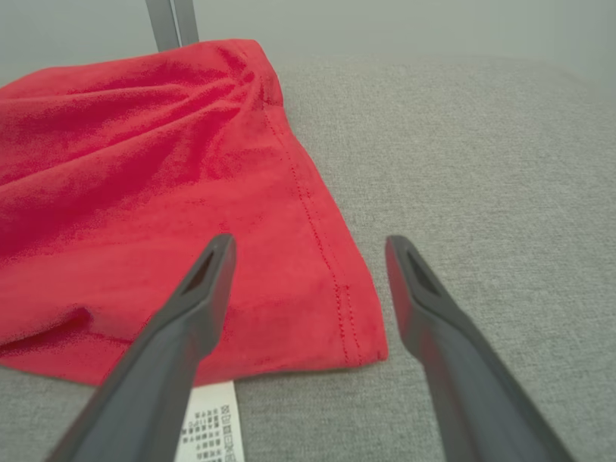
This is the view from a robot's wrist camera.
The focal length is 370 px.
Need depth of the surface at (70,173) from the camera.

It's about 17.1 cm away.

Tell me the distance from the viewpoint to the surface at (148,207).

About 18.7 cm from the camera.

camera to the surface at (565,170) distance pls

Approximately 23.8 cm.

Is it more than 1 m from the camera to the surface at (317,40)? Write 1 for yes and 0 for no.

0

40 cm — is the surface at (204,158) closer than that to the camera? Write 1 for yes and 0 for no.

1

